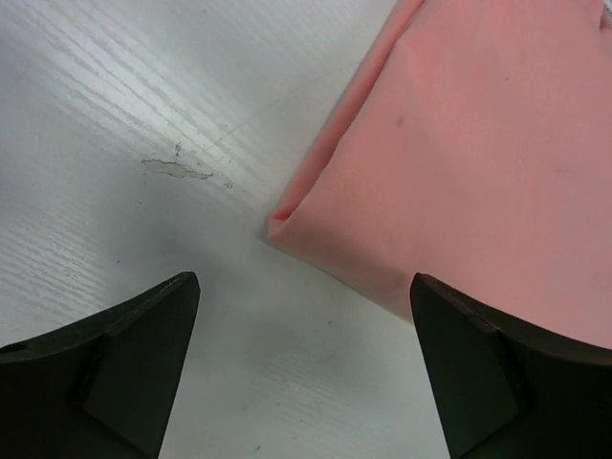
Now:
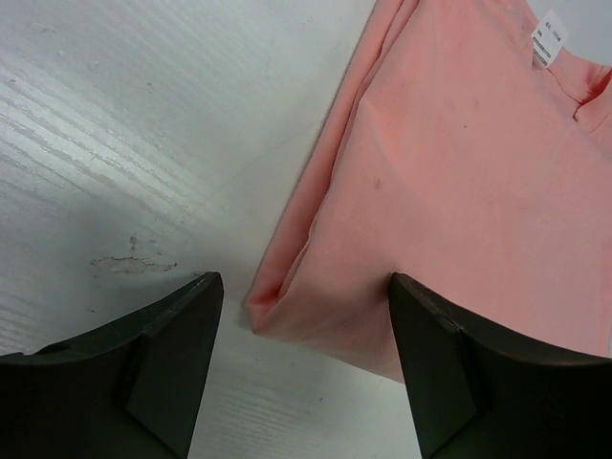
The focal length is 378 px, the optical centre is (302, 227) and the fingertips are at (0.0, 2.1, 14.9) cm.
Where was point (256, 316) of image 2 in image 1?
[271, 230]
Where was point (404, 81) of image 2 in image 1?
[446, 24]
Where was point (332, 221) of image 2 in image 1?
[348, 157]
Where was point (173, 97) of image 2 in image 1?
[223, 25]
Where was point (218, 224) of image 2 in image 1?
[252, 145]
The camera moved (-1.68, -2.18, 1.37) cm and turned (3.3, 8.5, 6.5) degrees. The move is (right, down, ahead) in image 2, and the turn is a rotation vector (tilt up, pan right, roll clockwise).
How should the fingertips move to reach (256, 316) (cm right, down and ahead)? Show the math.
Match in image 1: (271, 230)
Lens distortion: small
Without the rotation = (271, 230) rotated by (-3.3, -8.5, -6.5) degrees = (215, 259)
Shift in y = 259 - 316 = -57 px
Pixels from centre = 259 - 227 = 32 px
Depth = (focal length * move down - pixels from centre * move ahead) / shift = (378 * (-2.18) - 32 * 1.37) / (-57) = (-824.04 - 43.84) / (-57) = -867.88 / (-57) = 15.2 cm
Right of the camera = (x - centre x) * depth / focal length = (256 - 302) * 15.2 / 378 = -1.8 cm
Down from the camera = (y - centre y) * depth / focal length = (316 - 227) * 15.2 / 378 = 3.6 cm
Offset = (right, down, depth) - fingertips = (-1.8, 3.6, 15.2) - (0.0, 2.1, 14.9) = (-1.8, 1.5, 0.3) cm
Is that point where the fingertips would close? maybe
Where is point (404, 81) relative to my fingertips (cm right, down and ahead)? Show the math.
Match in image 1: (446, 24)
Lens distortion: small
Without the rotation = (446, 24) rotated by (-3.3, -8.5, -6.5) degrees = (361, 48)
Shift in x = 361 - 404 = -43 px
Pixels from centre = 361 - 302 = 59 px
Depth = (focal length * move right - pixels from centre * move ahead) / shift = (378 * (-1.68) - 59 * 1.37) / (-43) = (-635.04 - 80.83) / (-43) = -715.87 / (-43) = 16.6 cm
Right of the camera = (x - centre x) * depth / focal length = (404 - 302) * 16.6 / 378 = 4.5 cm
Down from the camera = (y - centre y) * depth / focal length = (81 - 227) * 16.6 / 378 = -6.4 cm
Offset = (right, down, depth) - fingertips = (4.5, -6.4, 16.6) - (0.0, 2.1, 14.9) = (4.5, -8.5, 1.7) cm
Is that point where the fingertips would close? no
